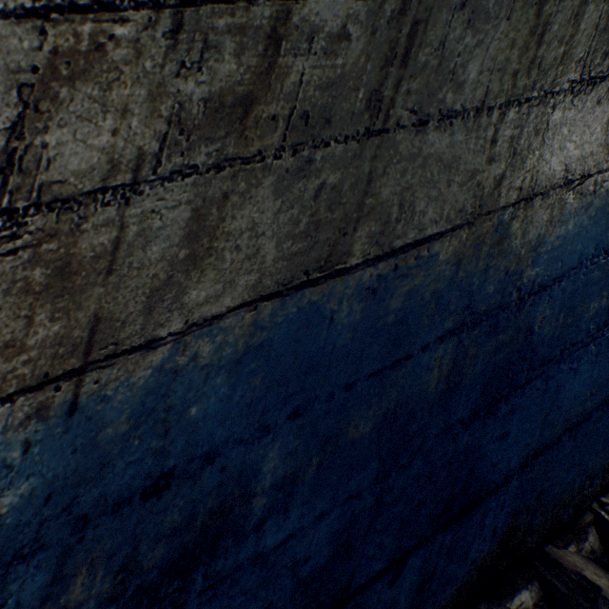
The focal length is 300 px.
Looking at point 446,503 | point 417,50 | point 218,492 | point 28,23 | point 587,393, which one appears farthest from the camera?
point 587,393

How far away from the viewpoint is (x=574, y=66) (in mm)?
916

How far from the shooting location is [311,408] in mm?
706

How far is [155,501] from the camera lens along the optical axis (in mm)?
604

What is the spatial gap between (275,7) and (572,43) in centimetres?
92

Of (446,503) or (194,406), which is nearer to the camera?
(194,406)

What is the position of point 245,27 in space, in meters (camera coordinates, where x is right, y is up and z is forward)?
(-0.11, 0.53, 0.58)

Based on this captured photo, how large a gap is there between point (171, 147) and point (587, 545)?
1.76 metres

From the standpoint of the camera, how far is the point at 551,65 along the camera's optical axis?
88 centimetres

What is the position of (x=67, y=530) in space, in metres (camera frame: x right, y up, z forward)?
(-0.43, -0.41, 0.56)

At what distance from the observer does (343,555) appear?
77 cm

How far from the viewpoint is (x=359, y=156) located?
0.70 m

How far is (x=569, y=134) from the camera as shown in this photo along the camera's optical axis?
0.93 metres

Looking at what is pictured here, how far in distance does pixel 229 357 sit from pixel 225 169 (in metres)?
0.38

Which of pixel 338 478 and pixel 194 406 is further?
pixel 338 478

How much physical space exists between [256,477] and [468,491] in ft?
2.17

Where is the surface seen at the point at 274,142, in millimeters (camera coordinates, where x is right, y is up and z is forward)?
(-62, 335, 629)

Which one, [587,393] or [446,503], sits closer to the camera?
[446,503]

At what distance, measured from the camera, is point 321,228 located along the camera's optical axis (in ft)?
2.23

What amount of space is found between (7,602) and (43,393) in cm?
37

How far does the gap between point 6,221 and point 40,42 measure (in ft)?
0.94

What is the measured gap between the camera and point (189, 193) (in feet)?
1.91

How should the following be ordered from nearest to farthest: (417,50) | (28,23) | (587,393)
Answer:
(28,23) < (417,50) < (587,393)
